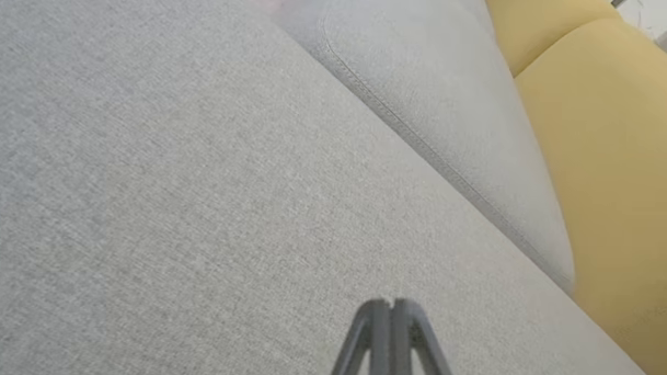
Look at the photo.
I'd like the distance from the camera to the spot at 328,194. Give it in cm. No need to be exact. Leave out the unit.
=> 32
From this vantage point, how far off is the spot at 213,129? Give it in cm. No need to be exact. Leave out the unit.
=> 29
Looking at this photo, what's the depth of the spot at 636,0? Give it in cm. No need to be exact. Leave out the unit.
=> 205
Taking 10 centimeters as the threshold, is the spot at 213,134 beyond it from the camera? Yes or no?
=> Yes
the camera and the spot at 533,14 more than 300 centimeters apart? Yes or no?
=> No
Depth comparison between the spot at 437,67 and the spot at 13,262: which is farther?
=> spot at 437,67
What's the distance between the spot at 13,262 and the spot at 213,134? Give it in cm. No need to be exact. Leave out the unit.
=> 13
